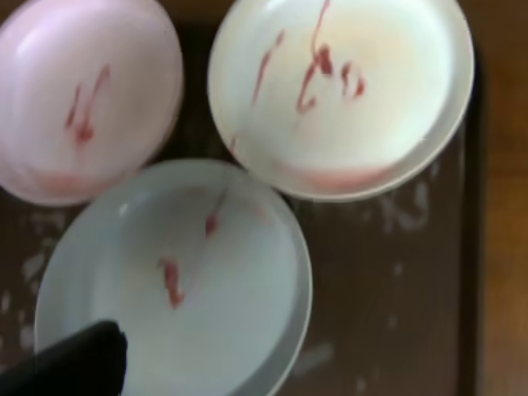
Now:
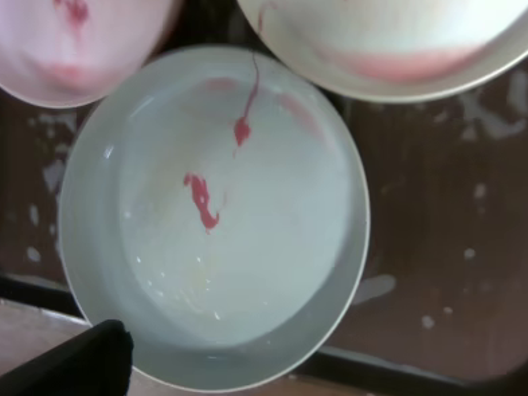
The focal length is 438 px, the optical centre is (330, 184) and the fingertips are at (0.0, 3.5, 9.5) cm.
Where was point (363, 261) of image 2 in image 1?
[304, 331]
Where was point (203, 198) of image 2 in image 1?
[173, 279]
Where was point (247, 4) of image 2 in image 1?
[224, 131]
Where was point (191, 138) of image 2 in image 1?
[167, 231]
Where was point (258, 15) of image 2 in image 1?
[232, 139]
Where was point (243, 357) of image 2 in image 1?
out of view
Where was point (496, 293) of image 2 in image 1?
[415, 356]
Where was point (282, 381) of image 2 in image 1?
out of view
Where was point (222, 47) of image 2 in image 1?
[202, 161]
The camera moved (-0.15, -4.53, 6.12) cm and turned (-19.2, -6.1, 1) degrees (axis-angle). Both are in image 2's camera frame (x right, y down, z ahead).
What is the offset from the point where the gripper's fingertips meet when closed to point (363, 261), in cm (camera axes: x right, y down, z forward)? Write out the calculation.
Match in image 1: (304, 331)
Lens distortion: small
With the camera's turn undone = (304, 331) rotated by (19.2, 6.1, -1) degrees = (352, 179)
Parallax in y = 179 − 261 = -82 px
Pixels from centre = 179 − 184 = -5 px
Depth = (focal length × move down − pixels from centre × move ahead) / parallax = (438 × (-4.53) − (-5) × 6.12) / (-82) = (-1984.14 − (-30.6)) / (-82) = -1953.54 / (-82) = 23.8 cm
Right of the camera = (x − centre x) × depth / focal length = (363 − 330) × 23.8 / 438 = 1.8 cm
Down from the camera = (y − centre y) × depth / focal length = (261 − 184) × 23.8 / 438 = 4.2 cm
Offset = (right, down, depth) − fingertips = (1.8, 4.2, 23.8) − (0.0, 3.5, 9.5) = (1.8, 0.7, 14.3) cm
Between the fingers? no
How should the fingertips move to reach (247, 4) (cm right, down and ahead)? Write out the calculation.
Match in image 1: (224, 131)
Lens distortion: small
With the camera's turn undone = (224, 131) rotated by (19.2, 6.1, -1) degrees = (262, -26)
Parallax in y = -26 − 4 = -30 px
Pixels from centre = -26 − 184 = -210 px
Depth = (focal length × move down − pixels from centre × move ahead) / parallax = (438 × (-4.53) − (-210) × 6.12) / (-30) = (-1984.14 − (-1285.2)) / (-30) = -698.94 / (-30) = 23.3 cm
Right of the camera = (x − centre x) × depth / focal length = (247 − 330) × 23.3 / 438 = -4.4 cm
Down from the camera = (y − centre y) × depth / focal length = (4 − 184) × 23.3 / 438 = -9.6 cm
Offset = (right, down, depth) − fingertips = (-4.4, -9.6, 23.3) − (0.0, 3.5, 9.5) = (-4.4, -13.1, 13.8) cm
Between the fingers? no
